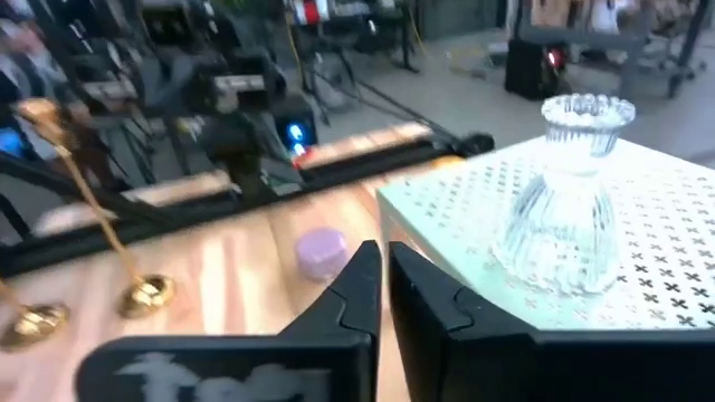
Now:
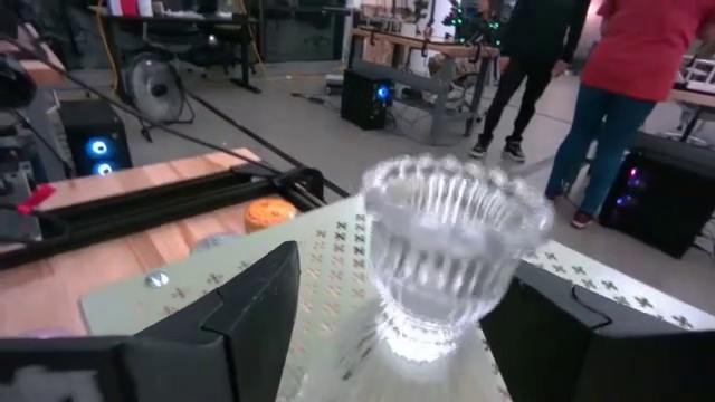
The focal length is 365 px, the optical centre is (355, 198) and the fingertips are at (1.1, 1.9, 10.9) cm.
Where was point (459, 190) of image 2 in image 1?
[591, 107]
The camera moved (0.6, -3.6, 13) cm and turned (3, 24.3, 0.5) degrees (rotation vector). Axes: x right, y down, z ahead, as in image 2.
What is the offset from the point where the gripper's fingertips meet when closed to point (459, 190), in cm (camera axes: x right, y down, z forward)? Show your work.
In image 1: (591, 107)
Lens distortion: too large to triangulate
Depth by eye ≈ 9.2 cm
Right of the camera = (x - centre x) × depth / focal length = (459 - 355) × 9.2 / 365 = 2.6 cm
Down from the camera = (y - centre y) × depth / focal length = (190 - 198) × 9.2 / 365 = -0.2 cm
Offset = (right, down, depth) - fingertips = (2.6, -0.2, 9.2) - (1.1, 1.9, 10.9) = (1.5, -2.1, -1.7) cm
Between the fingers? no
